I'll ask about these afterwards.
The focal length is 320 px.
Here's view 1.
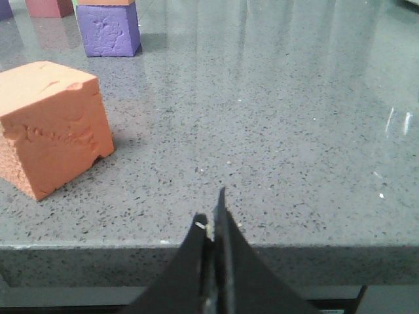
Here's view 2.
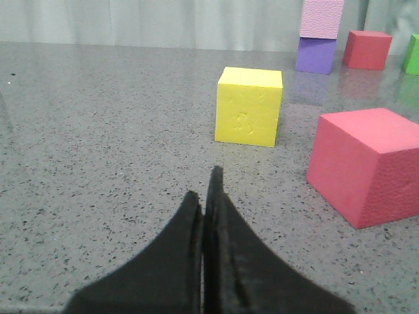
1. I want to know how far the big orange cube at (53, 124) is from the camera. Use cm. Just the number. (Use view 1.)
18.9
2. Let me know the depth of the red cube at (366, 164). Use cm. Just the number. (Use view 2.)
20.2
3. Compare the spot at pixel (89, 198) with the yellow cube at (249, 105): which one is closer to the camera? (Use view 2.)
spot at pixel (89, 198)
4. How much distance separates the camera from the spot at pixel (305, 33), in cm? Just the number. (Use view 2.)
54.1
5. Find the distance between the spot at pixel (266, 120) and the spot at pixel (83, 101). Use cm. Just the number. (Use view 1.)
14.6
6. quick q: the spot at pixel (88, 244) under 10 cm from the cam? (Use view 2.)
No
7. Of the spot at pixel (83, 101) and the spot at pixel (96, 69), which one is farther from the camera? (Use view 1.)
spot at pixel (96, 69)
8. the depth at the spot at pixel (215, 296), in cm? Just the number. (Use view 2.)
7.7
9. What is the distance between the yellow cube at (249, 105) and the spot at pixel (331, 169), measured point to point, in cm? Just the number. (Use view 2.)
10.0
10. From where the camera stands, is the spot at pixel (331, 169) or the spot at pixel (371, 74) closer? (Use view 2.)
spot at pixel (331, 169)
